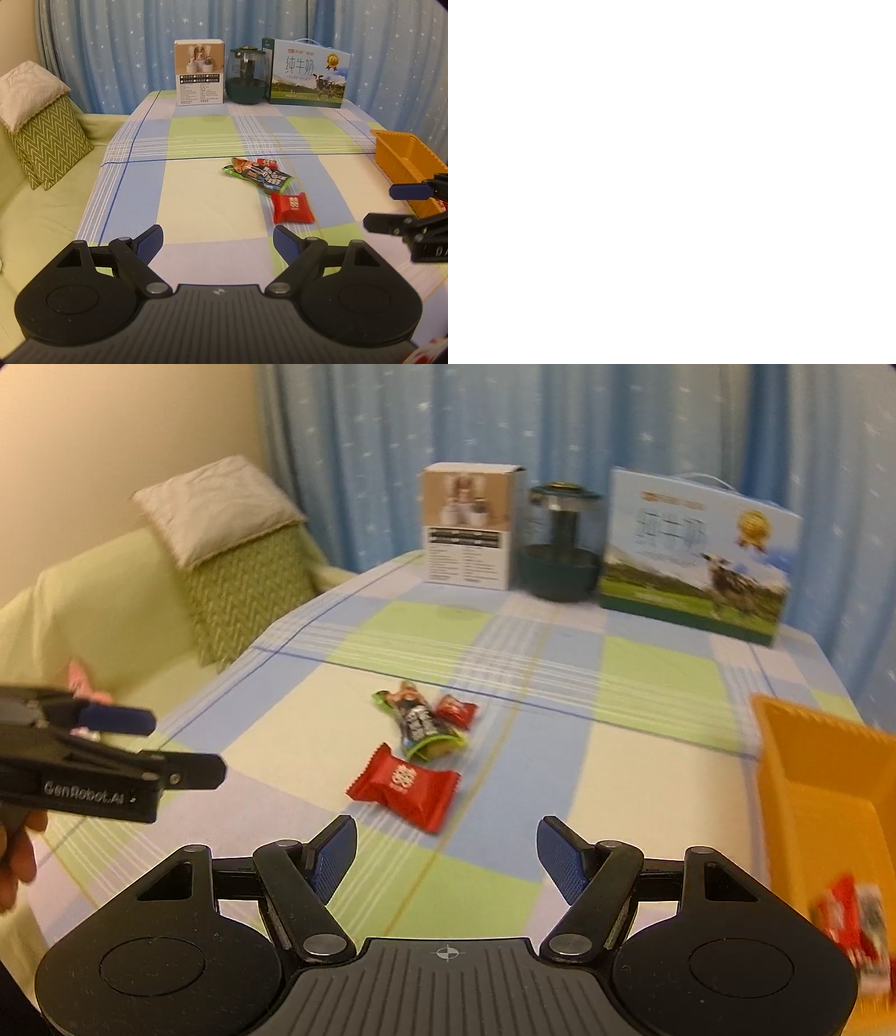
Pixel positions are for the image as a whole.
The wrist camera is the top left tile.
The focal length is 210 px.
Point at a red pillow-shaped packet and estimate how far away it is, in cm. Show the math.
Position in the image: (292, 207)
Edge pixels: (292, 194), (293, 222)
Apparent size = √((293 - 292)² + (222 - 194)²) = 28 px
Real size ≈ 3.7 cm
Depth = focal length × real size / apparent size = 210 × 3.7 / 28 = 27.8 cm
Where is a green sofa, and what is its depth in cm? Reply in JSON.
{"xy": [42, 202], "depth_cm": 69.5}
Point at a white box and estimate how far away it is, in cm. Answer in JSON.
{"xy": [200, 73], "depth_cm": 51.9}
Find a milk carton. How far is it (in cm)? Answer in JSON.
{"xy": [306, 74], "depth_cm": 53.8}
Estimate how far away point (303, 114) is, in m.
0.545
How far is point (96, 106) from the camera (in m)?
1.074
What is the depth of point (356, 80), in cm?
69.2
